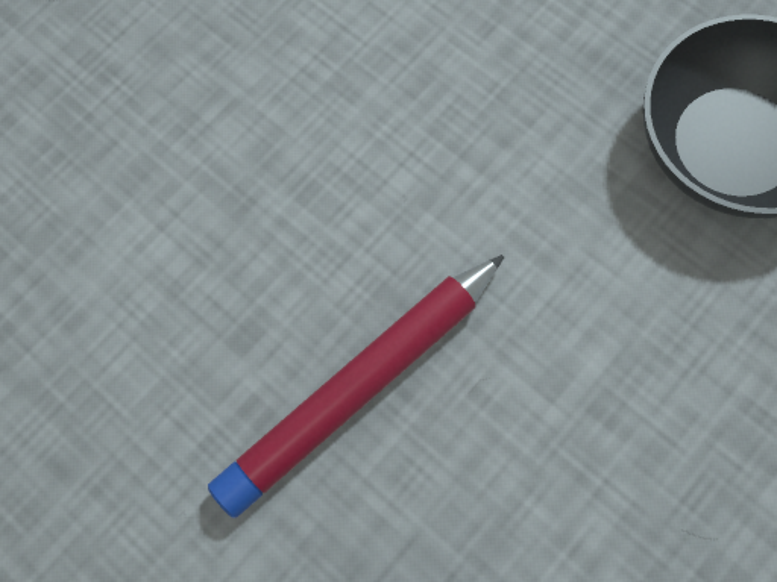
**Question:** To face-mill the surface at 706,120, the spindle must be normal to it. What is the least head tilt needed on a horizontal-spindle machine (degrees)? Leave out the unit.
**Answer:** 90

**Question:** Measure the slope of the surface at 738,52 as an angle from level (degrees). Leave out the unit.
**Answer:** 54

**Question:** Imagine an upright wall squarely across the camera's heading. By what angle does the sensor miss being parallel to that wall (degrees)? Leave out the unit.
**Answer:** 72

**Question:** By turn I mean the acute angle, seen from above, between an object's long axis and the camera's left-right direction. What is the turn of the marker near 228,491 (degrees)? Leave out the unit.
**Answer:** 41

